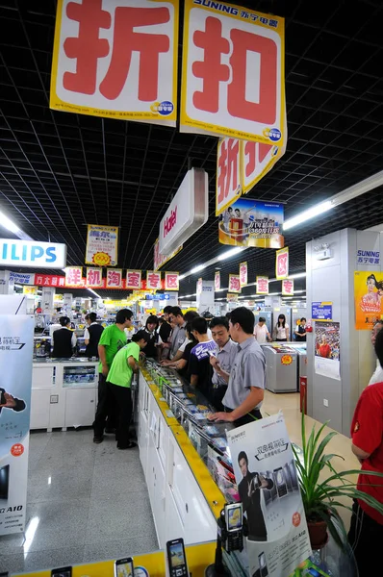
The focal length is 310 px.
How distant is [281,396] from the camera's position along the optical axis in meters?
7.83

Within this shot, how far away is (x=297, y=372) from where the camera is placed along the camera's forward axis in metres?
8.39

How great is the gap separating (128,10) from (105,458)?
14.4 ft

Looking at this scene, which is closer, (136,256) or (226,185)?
(226,185)

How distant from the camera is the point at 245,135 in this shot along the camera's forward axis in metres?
1.65

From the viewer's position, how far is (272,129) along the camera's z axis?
1712mm

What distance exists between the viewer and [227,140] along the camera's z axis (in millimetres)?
3152

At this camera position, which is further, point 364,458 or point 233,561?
point 364,458

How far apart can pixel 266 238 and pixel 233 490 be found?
4065 millimetres

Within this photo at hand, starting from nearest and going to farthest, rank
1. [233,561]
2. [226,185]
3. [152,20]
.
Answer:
[233,561] < [152,20] < [226,185]

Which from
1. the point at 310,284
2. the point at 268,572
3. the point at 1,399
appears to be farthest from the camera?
the point at 310,284

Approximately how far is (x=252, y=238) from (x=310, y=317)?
2638mm

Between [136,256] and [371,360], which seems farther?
[136,256]

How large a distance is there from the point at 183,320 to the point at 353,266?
3224 millimetres

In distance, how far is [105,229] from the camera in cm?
776

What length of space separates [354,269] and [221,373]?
3.82 m

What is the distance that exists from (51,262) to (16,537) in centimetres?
406

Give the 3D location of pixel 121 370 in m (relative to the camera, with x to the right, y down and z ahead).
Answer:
(-0.93, 1.09, 4.18)

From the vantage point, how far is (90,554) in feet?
7.80

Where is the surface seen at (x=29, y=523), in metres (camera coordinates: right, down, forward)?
(-1.42, 2.05, 2.75)

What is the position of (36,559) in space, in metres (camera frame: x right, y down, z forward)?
(-1.16, 2.02, 2.34)

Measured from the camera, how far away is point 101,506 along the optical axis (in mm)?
2994

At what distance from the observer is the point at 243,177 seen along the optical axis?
2.59m
